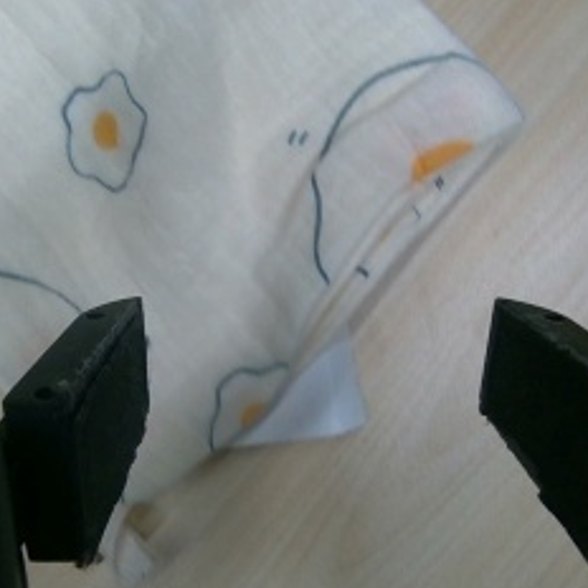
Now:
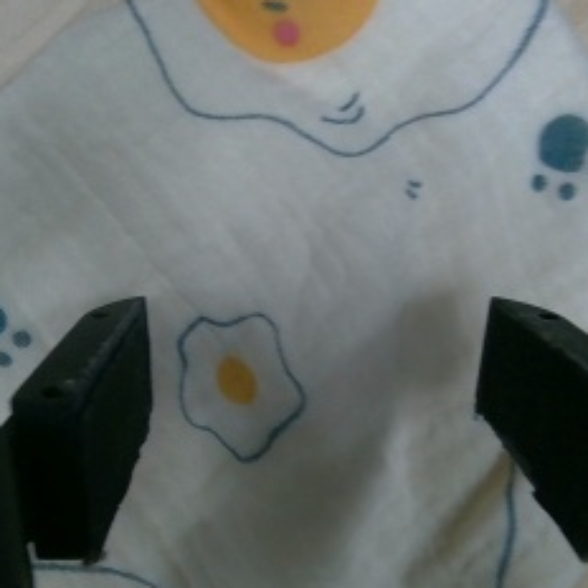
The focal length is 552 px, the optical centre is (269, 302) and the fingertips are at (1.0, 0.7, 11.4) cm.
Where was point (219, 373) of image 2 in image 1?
[94, 129]
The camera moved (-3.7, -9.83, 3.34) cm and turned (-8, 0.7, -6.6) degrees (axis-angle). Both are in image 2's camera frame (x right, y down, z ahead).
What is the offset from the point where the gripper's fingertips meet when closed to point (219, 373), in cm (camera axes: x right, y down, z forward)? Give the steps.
In image 1: (94, 129)
Lens distortion: small
Corrected for the turn = (94, 129) rotated by (8, -0.7, 6.6) degrees = (103, 18)
Shift in y = 18 - 373 = -355 px
Pixels from centre = 18 - 302 = -284 px
Depth = (focal length * move down - pixels from centre * move ahead) / shift = (552 * (-9.83) - (-284) * 3.34) / (-355) = (-5426.16 - (-948.56)) / (-355) = -4477.6 / (-355) = 12.6 cm
Right of the camera = (x - centre x) * depth / focal length = (219 - 269) * 12.6 / 552 = -1.1 cm
Down from the camera = (y - centre y) * depth / focal length = (373 - 302) * 12.6 / 552 = 1.6 cm
Offset = (right, down, depth) - fingertips = (-1.1, 1.6, 12.6) - (1.0, 0.7, 11.4) = (-2.1, 0.9, 1.2) cm
Between the fingers? maybe
